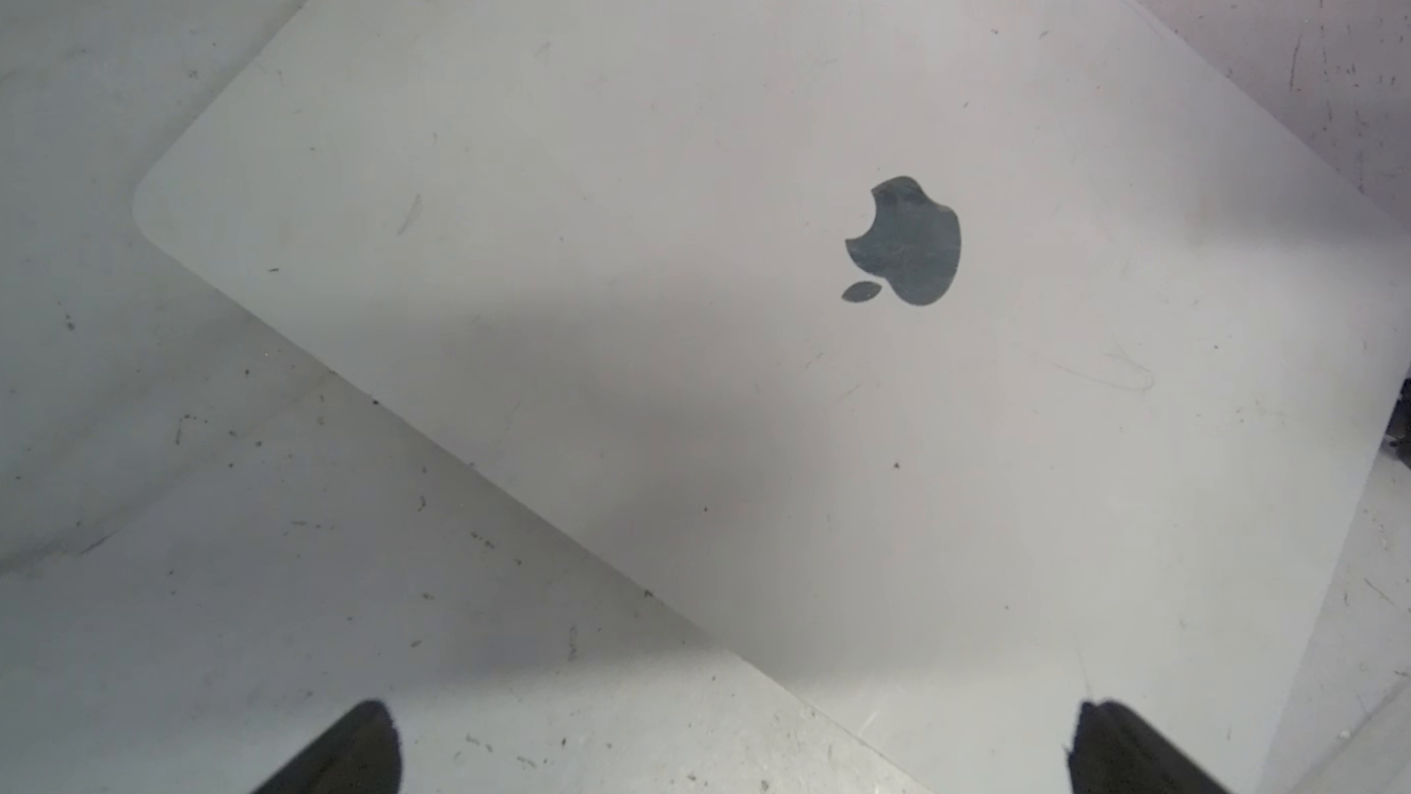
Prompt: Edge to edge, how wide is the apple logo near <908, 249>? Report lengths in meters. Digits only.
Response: 0.026

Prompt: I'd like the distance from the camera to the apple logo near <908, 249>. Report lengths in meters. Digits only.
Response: 0.181

